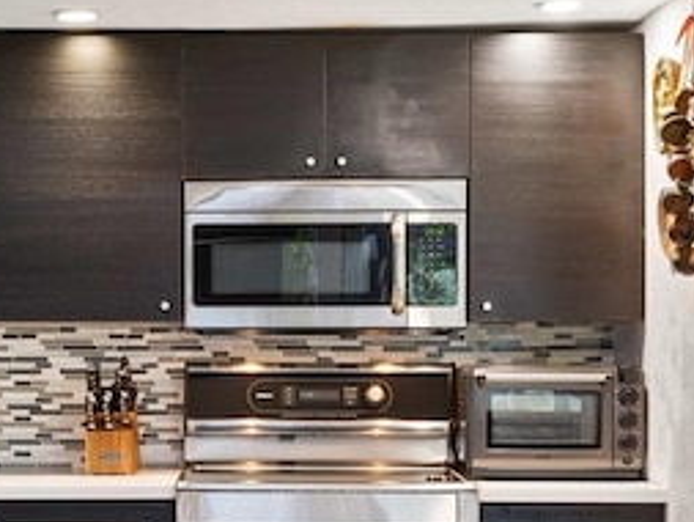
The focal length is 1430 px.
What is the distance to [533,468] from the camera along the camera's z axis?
3.95 metres

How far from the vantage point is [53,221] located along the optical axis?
396cm

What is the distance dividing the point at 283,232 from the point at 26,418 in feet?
3.28

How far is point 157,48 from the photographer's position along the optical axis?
4007 millimetres

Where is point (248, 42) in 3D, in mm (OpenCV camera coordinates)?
(-277, -603, 4018)

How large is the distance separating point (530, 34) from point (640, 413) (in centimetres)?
108

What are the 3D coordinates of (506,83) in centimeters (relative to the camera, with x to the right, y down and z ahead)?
(43, -48, 407)

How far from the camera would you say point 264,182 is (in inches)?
158

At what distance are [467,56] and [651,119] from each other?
1.72 feet

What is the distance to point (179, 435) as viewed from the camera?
14.0ft

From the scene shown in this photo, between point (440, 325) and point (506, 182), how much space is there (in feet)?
1.42

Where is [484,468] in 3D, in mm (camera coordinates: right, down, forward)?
(373, 568, 3946)

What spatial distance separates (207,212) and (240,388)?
522 mm

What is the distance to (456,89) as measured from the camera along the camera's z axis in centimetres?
406

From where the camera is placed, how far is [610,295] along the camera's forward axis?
409 cm

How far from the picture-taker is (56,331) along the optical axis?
426cm

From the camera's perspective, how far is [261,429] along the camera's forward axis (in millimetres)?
4095

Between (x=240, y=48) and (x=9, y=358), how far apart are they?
1.16m
